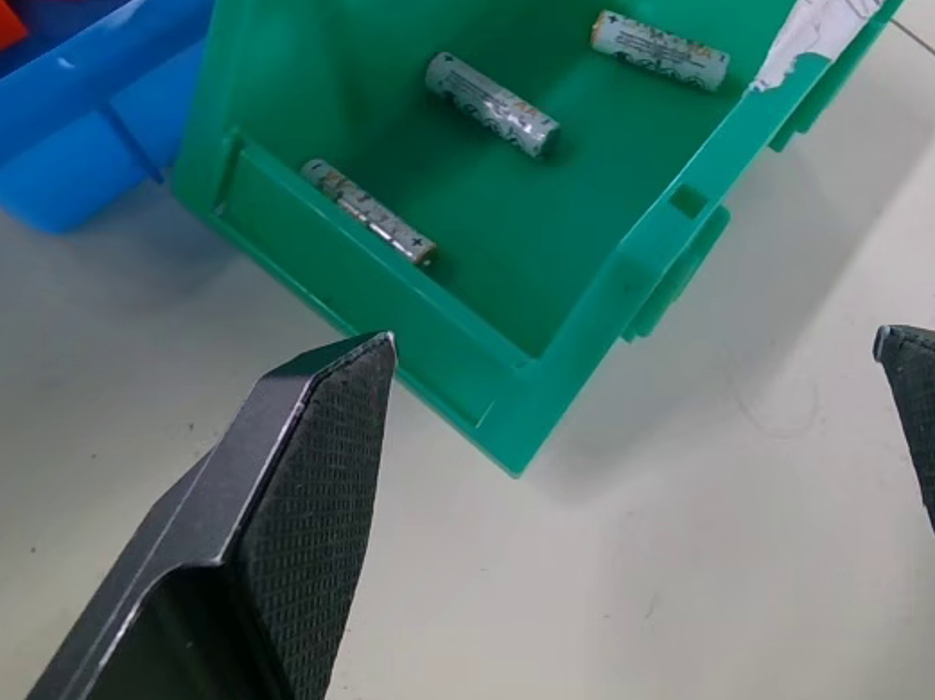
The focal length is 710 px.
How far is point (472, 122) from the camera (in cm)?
25.3
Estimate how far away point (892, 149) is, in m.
0.28
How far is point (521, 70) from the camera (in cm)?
26.5
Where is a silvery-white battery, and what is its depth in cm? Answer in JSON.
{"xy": [515, 121], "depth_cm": 24.1}
